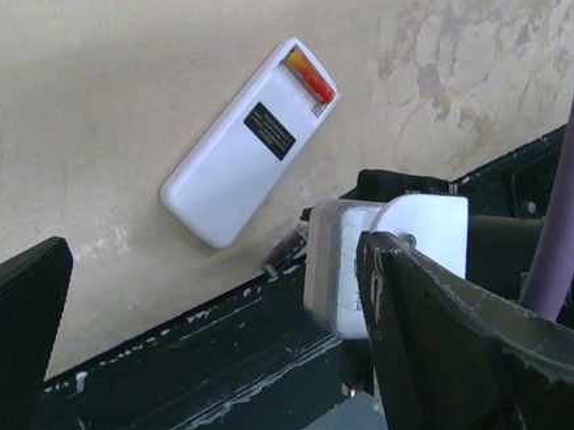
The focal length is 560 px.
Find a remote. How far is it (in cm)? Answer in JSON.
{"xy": [247, 149], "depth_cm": 33.0}
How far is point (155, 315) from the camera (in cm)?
32.6
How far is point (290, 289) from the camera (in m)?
0.372
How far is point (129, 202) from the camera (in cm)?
31.4
